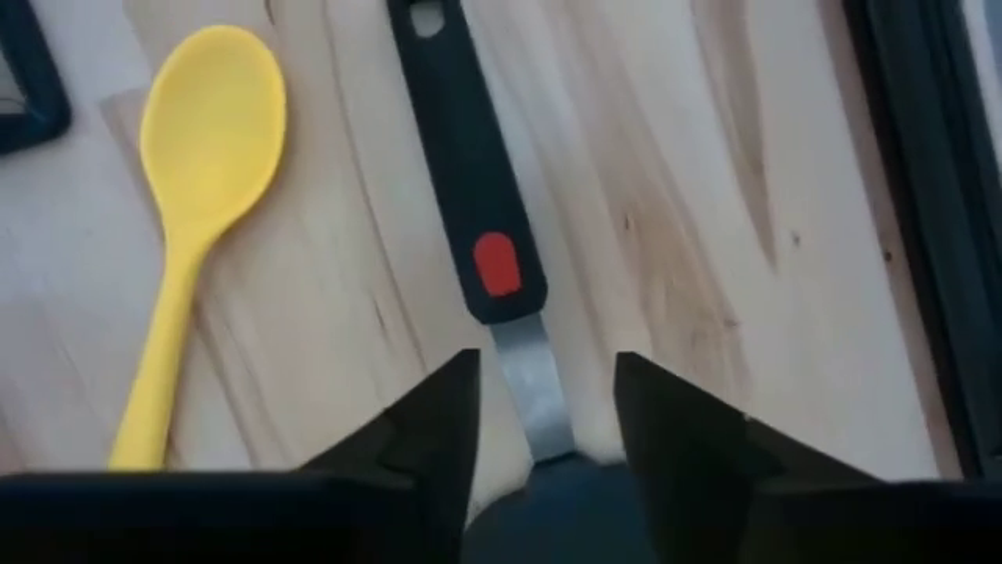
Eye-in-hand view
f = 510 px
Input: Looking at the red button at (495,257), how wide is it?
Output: 1 cm.
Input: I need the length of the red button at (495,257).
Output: 2 cm.
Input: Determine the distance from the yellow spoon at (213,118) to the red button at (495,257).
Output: 10 cm.
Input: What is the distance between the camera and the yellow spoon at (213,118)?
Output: 16 cm.
